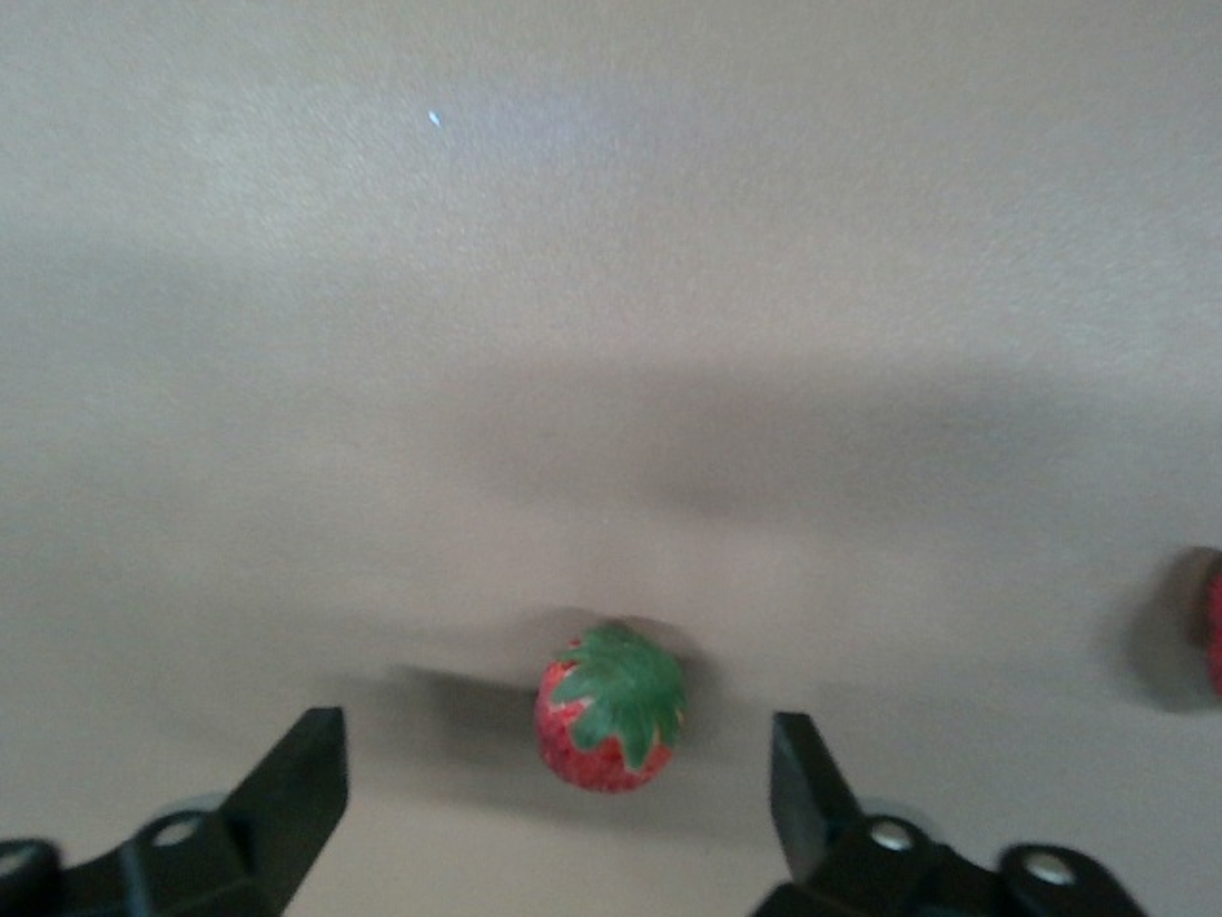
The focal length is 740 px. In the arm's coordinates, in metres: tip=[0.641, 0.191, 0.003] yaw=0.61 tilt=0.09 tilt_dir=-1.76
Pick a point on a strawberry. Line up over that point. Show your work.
Strawberry: pixel (608, 707)
Going straight down, the gripper lands at: (567, 730)
Offset right in the image ≈ 0.011 m
Offset up in the image ≈ 0.016 m
Image right, in the arm's axes = (cos(yaw), sin(yaw)) = (cos(0.61), sin(0.61)) = (0.820, 0.573)
Image up, in the arm's axes = (-sin(yaw), cos(yaw)) = (-0.573, 0.820)
Move = offset right × image right + offset up × image up = 0.011 × (0.820, 0.573) + 0.016 × (-0.573, 0.820) = (0.000, 0.019) m
Goal = tip + move = (0.641, 0.191) + (0.000, 0.019) = (0.641, 0.210) m
Length of the move = √(0.000² + 0.019²) = 0.019 m
Lined up before moving (within 0.02 m)? 0.019 < 0.02, so yes
